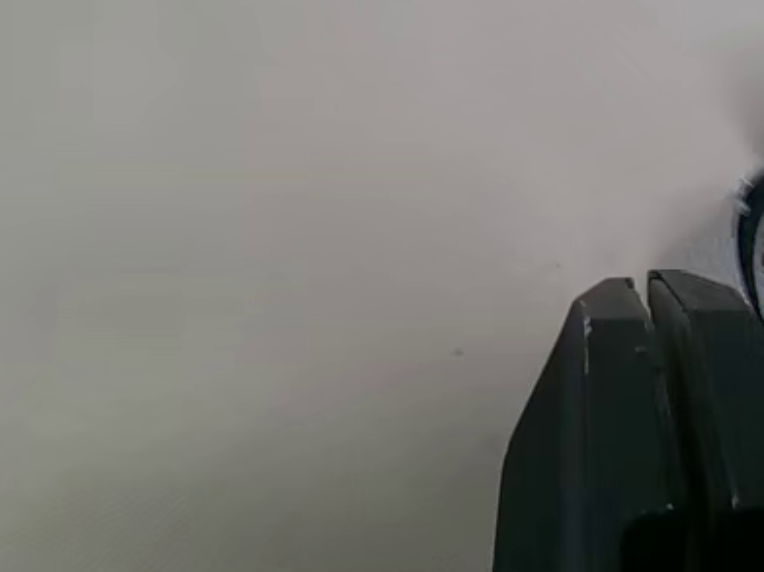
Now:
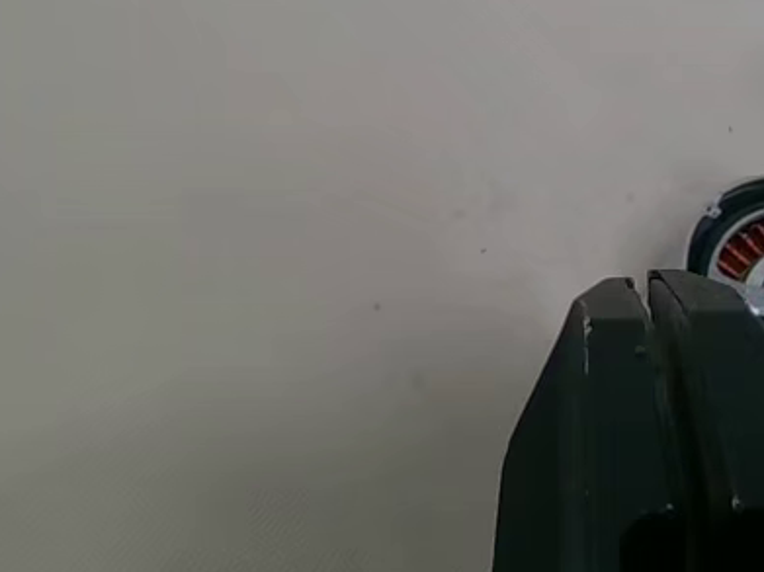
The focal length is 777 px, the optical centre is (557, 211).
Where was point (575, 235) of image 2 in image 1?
hidden
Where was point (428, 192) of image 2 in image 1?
[566, 244]
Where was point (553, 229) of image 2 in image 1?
hidden
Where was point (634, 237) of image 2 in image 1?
hidden
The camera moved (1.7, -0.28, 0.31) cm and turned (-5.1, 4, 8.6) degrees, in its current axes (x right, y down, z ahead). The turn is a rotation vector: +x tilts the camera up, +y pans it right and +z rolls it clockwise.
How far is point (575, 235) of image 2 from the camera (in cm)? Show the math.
Match in image 1: hidden, so can't triangulate
Depth by eye ≈ 16.8 cm
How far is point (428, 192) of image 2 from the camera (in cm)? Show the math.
Match in image 1: (566, 244)
Lens distortion: small
Corrected for the turn = (566, 244) rotated by (5.1, -4, -8.6) degrees = (512, 177)
Shift in x = 512 − 428 = 84 px
Pixels from centre = 512 − 557 = -45 px
Depth = (focal length × move right − pixels from centre × move ahead) / shift = (777 × 1.7 − (-45) × 0.31) / 84 = (1320.9 − (-13.95)) / 84 = 1334.85 / 84 = 15.9 cm
